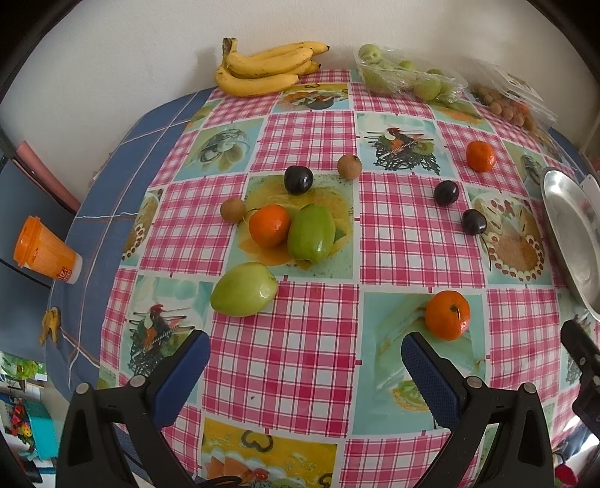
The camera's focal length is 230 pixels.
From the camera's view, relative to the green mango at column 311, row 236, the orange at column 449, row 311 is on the right.
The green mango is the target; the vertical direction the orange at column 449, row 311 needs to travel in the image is up.
